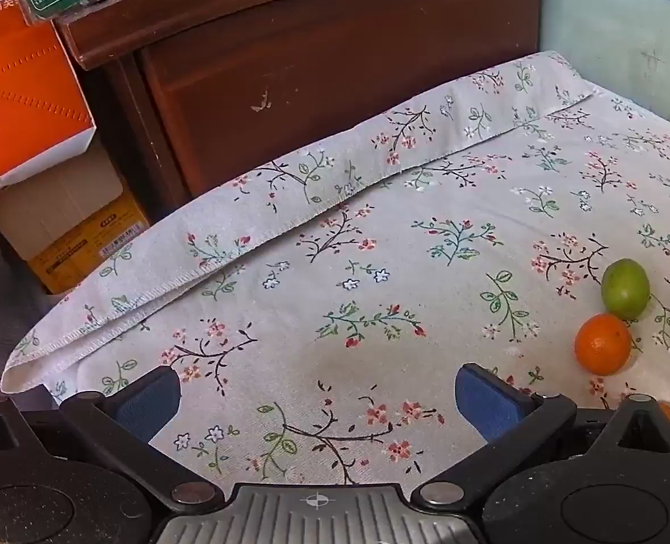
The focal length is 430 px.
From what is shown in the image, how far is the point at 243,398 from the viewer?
202 millimetres

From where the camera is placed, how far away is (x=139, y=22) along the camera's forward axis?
0.568 feet

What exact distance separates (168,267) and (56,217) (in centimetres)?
17.0

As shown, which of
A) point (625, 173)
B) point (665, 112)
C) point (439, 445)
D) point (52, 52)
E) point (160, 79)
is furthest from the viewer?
point (665, 112)

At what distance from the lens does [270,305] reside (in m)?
0.24

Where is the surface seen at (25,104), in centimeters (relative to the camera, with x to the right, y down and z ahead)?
(-22.4, -12.2, 23.1)

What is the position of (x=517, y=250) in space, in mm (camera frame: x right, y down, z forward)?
(112, -13, 245)

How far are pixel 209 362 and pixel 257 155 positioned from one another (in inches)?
5.64

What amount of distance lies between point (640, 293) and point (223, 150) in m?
0.27

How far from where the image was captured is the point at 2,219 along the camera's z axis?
11.29 inches

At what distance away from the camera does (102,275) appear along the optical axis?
0.24 metres

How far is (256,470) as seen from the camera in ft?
0.58

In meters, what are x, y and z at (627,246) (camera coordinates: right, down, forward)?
(0.194, -0.016, 0.234)

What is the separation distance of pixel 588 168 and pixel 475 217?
127 millimetres

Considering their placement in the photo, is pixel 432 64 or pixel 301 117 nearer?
pixel 301 117

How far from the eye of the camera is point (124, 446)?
0.232 ft

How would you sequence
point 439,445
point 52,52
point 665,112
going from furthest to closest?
point 665,112 → point 52,52 → point 439,445

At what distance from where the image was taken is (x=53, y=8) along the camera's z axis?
0.19m

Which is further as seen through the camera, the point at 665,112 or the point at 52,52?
the point at 665,112

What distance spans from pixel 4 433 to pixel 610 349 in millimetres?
226

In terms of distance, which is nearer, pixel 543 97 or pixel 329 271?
pixel 329 271

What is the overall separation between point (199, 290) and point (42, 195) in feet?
0.61

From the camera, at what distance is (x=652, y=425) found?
7.4 cm
